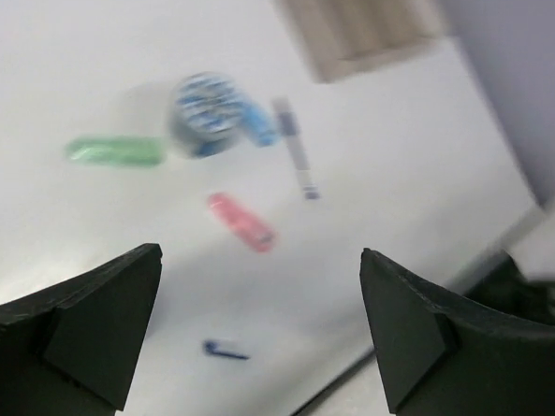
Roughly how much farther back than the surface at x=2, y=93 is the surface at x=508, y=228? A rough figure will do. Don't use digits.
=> twenty-six centimetres
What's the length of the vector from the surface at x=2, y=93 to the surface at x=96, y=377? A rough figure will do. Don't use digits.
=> thirty-seven centimetres
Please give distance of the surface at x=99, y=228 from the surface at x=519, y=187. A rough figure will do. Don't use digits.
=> sixty-six centimetres
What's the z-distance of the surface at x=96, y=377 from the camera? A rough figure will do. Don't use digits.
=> ten centimetres
